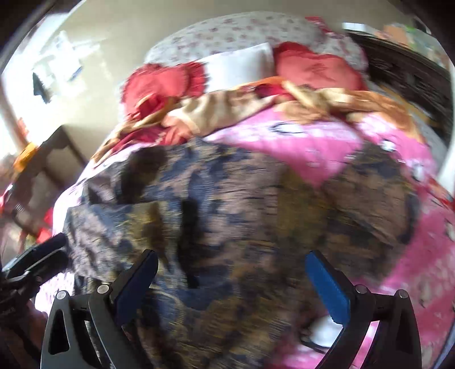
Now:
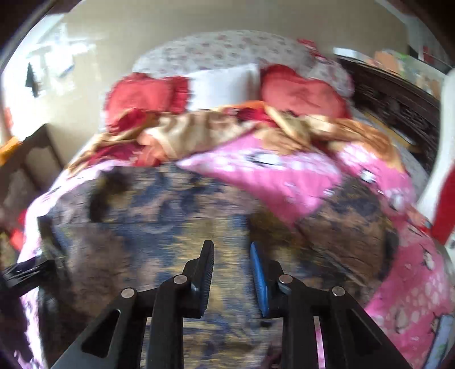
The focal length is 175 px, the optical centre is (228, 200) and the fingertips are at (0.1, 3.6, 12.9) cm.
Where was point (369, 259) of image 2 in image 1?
[393, 218]
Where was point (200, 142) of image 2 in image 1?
[223, 118]
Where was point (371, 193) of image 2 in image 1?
[392, 160]
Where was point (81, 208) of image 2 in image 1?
[112, 188]
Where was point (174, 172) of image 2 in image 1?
[201, 145]
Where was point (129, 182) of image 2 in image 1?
[157, 160]
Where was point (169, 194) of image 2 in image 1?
[197, 165]
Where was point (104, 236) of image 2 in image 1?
[136, 211]
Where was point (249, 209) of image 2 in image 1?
[276, 171]
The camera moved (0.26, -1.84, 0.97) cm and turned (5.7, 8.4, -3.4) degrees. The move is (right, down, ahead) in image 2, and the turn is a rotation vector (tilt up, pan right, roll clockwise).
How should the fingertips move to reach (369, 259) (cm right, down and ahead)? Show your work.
In image 1: (393, 218)
Lens distortion: too large to triangulate
Depth ≈ 12.3 cm
Right of the camera ≈ 13.8 cm
Down from the camera ≈ 5.8 cm
Offset = (right, down, depth) - fingertips = (13.8, 5.8, 12.3) - (0.1, 3.6, 12.9) = (13.7, 2.2, -0.6) cm
Is that point where the fingertips would close? no
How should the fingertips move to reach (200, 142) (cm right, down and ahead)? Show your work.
In image 1: (223, 118)
Lens distortion: small
With the camera's turn undone = (223, 118) rotated by (-5.7, -8.4, 3.4) degrees = (202, 137)
Shift in y = 137 - 142 = -5 px, too small to triangulate
Depth ≈ 28.1 cm
Right of the camera ≈ -4.7 cm
Down from the camera ≈ -9.7 cm
Offset = (right, down, depth) - fingertips = (-4.7, -9.7, 28.1) - (0.1, 3.6, 12.9) = (-4.8, -13.3, 15.2) cm
Is that point where the fingertips would close? no
